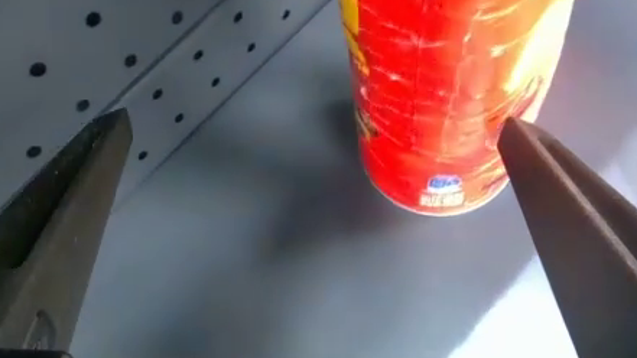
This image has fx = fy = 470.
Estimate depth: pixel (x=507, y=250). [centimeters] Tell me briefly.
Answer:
The distance between the lens and pixel (x=507, y=250) is 20.2cm.
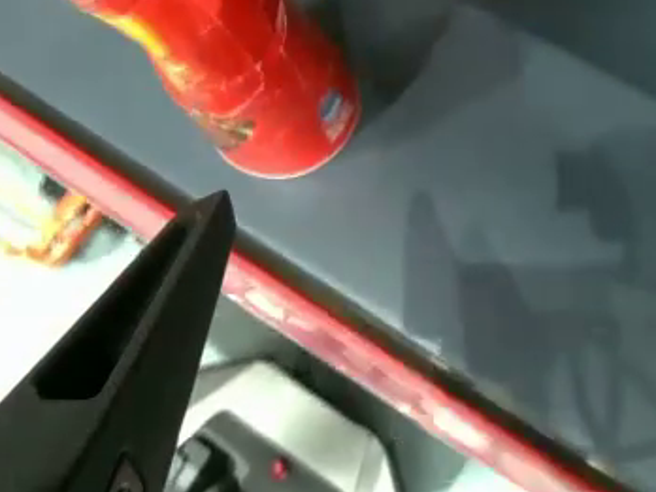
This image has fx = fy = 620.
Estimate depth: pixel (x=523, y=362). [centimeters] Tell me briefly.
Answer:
The distance between the lens and pixel (x=523, y=362) is 24.7cm.
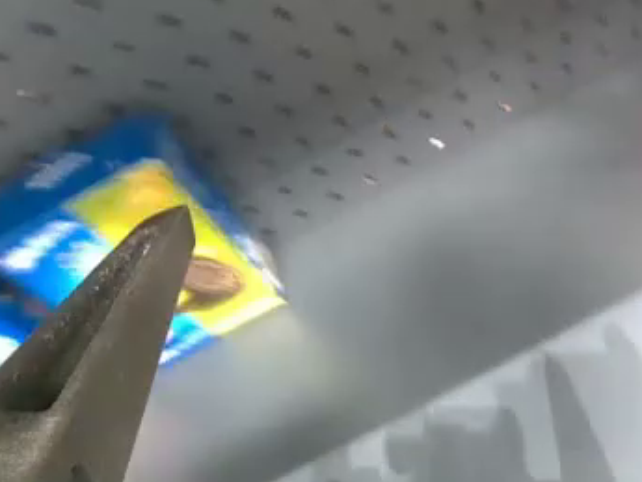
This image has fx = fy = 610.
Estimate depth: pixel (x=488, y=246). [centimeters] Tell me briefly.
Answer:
The distance between the lens and pixel (x=488, y=246) is 36.3cm.
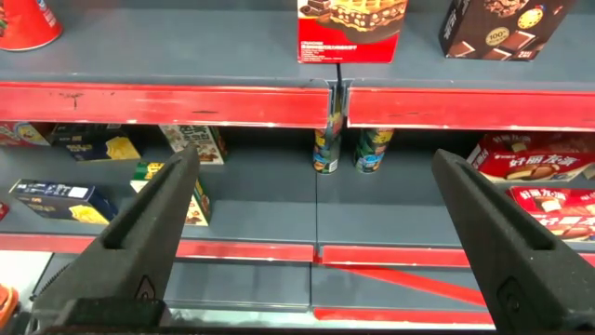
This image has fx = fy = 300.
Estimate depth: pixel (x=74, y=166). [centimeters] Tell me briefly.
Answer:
The distance between the lens and pixel (x=74, y=166) is 76.7cm.
